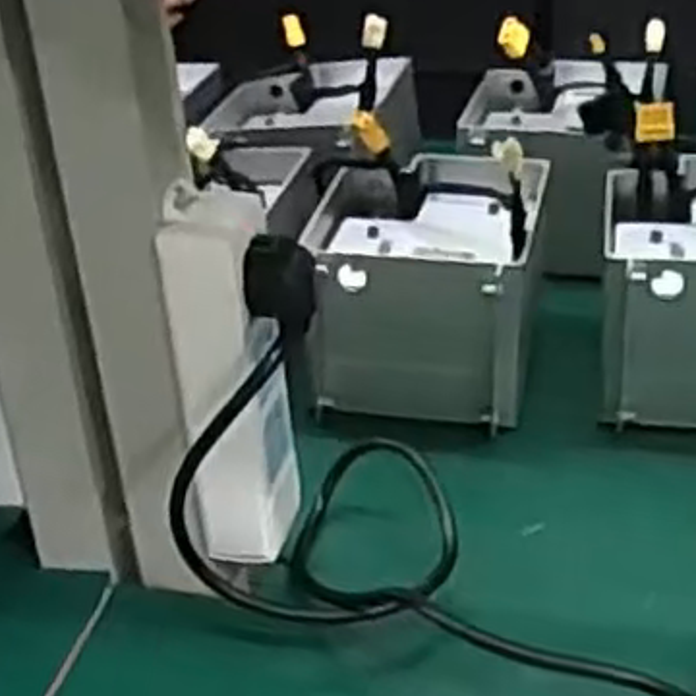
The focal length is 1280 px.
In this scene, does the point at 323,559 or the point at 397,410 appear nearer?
the point at 323,559

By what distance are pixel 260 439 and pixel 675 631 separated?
20.7cm

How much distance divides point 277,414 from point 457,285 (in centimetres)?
16.2

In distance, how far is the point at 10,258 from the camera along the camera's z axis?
561mm

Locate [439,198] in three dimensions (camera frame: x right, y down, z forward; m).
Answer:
(0.057, -0.094, 0.807)

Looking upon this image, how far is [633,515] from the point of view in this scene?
2.194 feet

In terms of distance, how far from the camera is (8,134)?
0.531 m

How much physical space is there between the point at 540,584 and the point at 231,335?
19.7 centimetres

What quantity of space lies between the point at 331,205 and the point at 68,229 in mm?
275

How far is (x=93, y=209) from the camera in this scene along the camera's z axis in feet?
1.751

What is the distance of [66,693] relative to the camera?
1.862 ft

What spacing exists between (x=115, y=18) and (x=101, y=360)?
15.5 cm

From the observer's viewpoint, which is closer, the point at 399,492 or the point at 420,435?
the point at 399,492

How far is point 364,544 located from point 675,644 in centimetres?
15.8

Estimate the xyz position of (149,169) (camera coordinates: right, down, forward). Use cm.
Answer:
(-8.1, -7.3, 52.1)

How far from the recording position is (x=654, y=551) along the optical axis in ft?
2.098

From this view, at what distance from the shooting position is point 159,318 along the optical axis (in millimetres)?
546

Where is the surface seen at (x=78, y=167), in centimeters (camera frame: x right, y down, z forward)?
(-11.2, -7.5, 52.8)

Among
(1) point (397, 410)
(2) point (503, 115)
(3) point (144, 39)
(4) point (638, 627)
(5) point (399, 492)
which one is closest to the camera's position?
(3) point (144, 39)

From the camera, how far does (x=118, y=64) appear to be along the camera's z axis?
0.495 metres

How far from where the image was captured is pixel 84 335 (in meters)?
0.567

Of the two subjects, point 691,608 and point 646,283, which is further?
point 646,283

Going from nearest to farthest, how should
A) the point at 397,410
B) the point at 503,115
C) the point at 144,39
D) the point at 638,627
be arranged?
the point at 144,39, the point at 638,627, the point at 397,410, the point at 503,115
